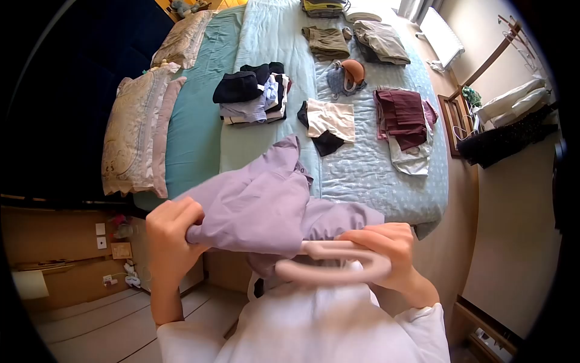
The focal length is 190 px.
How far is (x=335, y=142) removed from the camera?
0.741 meters

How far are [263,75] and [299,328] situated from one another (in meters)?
0.829

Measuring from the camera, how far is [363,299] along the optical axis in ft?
0.766

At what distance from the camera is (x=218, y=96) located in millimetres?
714

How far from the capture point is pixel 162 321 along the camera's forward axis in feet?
0.739

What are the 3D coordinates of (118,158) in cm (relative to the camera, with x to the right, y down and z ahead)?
(-79.5, -13.3, 63.7)

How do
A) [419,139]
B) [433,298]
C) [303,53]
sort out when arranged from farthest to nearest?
[303,53] > [419,139] > [433,298]

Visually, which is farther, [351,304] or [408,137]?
[408,137]

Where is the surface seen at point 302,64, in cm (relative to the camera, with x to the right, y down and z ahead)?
(10.1, -61.0, 79.0)

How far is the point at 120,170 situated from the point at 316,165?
3.036 feet

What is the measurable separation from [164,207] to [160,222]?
0.033 m

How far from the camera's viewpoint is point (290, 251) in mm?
167

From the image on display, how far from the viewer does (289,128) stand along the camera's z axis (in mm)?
798

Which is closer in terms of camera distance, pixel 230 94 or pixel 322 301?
pixel 322 301

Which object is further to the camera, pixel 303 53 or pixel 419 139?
pixel 303 53

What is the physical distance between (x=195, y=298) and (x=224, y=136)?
120.6 cm

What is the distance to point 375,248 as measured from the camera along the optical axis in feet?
0.538

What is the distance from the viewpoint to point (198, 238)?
178 mm

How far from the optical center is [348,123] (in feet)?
2.436

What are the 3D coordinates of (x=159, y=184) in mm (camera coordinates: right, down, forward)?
(-655, -9, 841)

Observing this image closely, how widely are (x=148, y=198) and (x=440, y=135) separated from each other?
166.0 centimetres

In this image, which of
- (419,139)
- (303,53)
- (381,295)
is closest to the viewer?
(381,295)

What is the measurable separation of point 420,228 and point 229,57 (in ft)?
4.919
